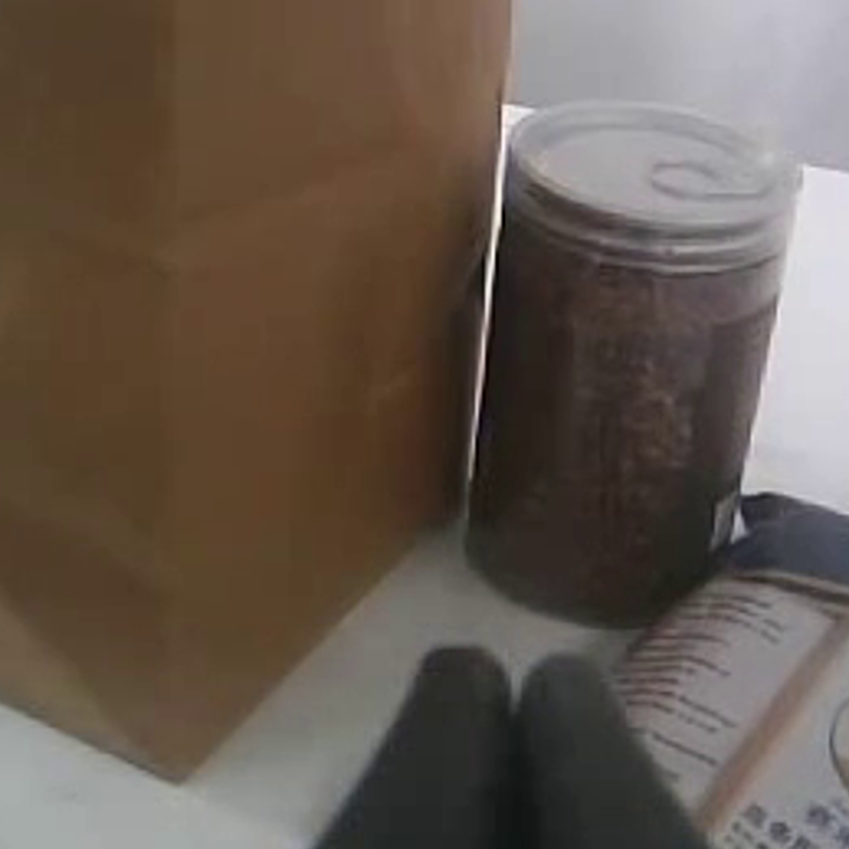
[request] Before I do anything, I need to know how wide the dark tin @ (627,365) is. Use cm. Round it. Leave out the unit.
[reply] 7
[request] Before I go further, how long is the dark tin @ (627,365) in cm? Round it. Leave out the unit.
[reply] 14
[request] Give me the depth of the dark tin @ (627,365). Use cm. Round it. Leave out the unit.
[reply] 39
